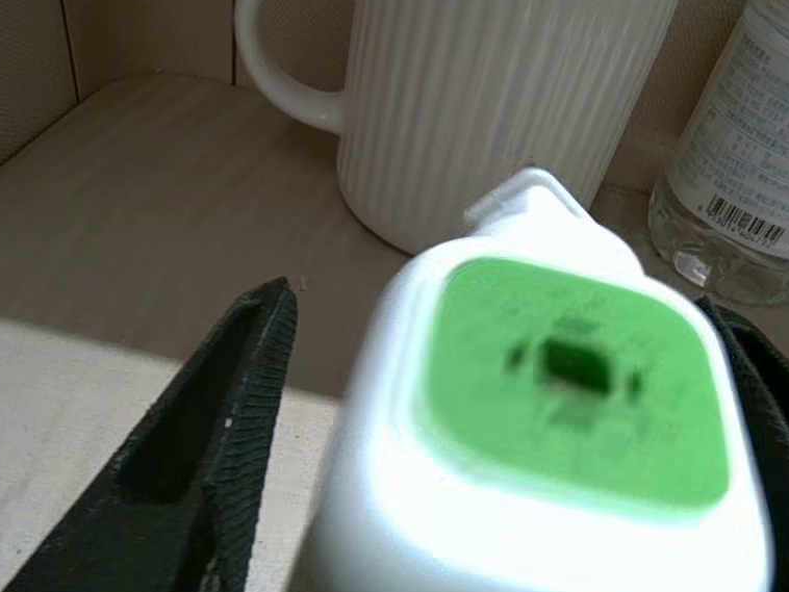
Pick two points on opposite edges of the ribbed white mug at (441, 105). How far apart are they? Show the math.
Real size: about 12.3 cm
Edge pixels: (276, 105), (633, 105)
Size in the image = 633 - 276 = 357 px
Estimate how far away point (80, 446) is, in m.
0.157
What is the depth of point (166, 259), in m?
0.213
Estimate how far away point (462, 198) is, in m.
0.220
